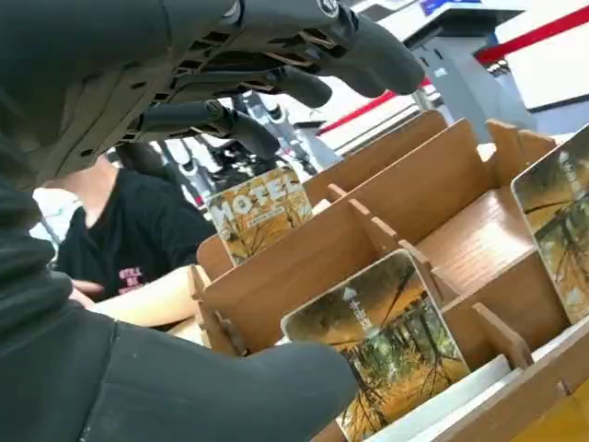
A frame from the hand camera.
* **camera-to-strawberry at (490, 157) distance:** Not visible.
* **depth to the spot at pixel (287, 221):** 233 mm.
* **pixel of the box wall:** (296, 267)
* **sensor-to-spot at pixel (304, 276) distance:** 232 mm.
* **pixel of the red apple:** Not visible.
